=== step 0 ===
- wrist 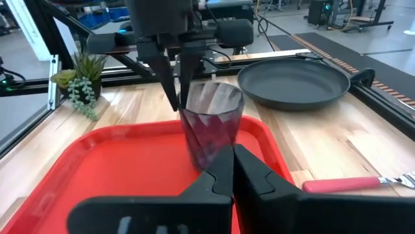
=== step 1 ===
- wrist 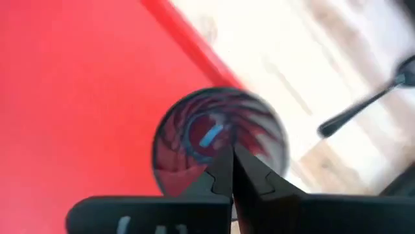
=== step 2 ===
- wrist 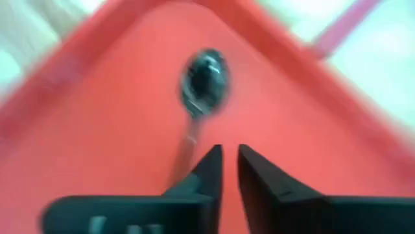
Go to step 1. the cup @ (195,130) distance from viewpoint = 16.9 centimetres
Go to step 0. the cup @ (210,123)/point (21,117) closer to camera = The cup @ (210,123)
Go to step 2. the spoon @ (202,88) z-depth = 16.8 centimetres
